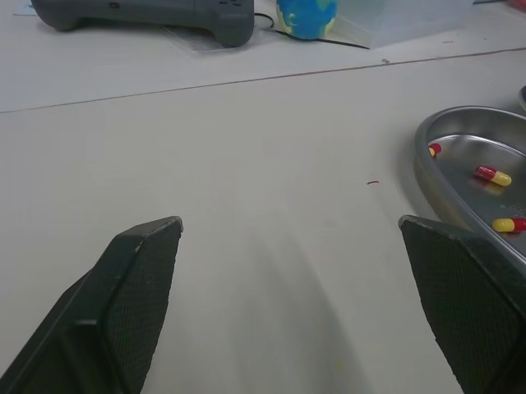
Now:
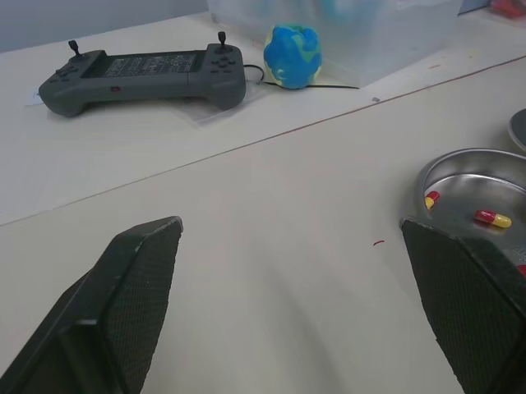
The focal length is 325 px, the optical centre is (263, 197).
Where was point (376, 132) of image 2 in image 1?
[383, 88]
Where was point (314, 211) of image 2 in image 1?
[311, 146]
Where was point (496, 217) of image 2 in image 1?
[497, 173]
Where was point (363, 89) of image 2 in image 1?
[374, 50]
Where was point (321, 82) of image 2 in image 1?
[332, 38]
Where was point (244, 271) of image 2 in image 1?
[230, 189]
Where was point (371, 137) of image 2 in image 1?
[377, 91]
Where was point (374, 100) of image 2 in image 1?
[384, 61]
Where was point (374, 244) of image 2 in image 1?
[368, 183]
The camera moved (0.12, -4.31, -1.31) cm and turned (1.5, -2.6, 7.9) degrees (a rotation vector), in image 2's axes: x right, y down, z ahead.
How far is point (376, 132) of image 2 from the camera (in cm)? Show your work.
Match in image 1: (383, 88)
Lens distortion: small
Corrected for the turn = (383, 88) rotated by (-1.5, 2.6, -7.9) degrees = (383, 79)
Shift in y = 79 - 132 = -53 px
Pixels from centre = 79 - 197 = -118 px
Depth = (focal length * move down - pixels from centre * move ahead) / shift = (325 * (-4.31) - (-118) * (-1.31)) / (-53) = (-1400.75 - 154.58) / (-53) = -1555.33 / (-53) = 29.3 cm
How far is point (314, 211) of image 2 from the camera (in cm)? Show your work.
Match in image 1: (311, 146)
Lens distortion: small
Corrected for the turn = (311, 146) rotated by (-1.5, 2.6, -7.9) degrees = (319, 147)
Shift in y = 147 - 211 = -64 px
Pixels from centre = 147 - 197 = -50 px
Depth = (focal length * move down - pixels from centre * move ahead) / shift = (325 * (-4.31) - (-50) * (-1.31)) / (-64) = (-1400.75 - 65.5) / (-64) = -1466.25 / (-64) = 22.9 cm
